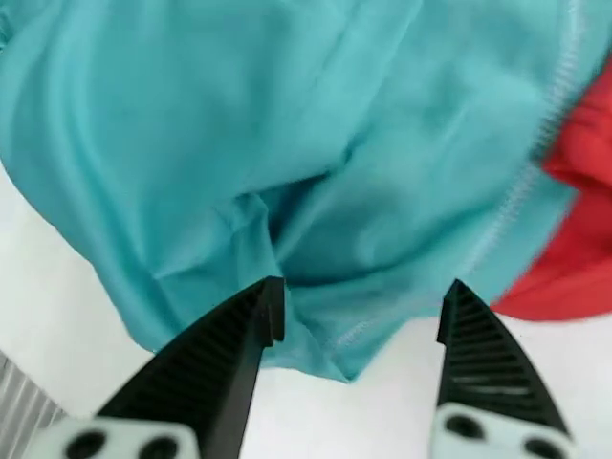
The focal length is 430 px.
The estimated depth of the rumpled teal shirt located at (240, 125) from the camera is 146 millimetres.
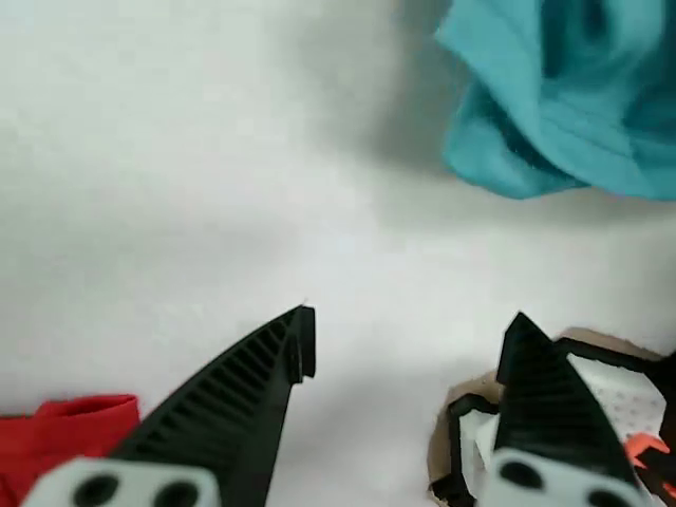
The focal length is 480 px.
The estimated depth of the teal shirt located at (570, 95) from the camera is 165 millimetres.
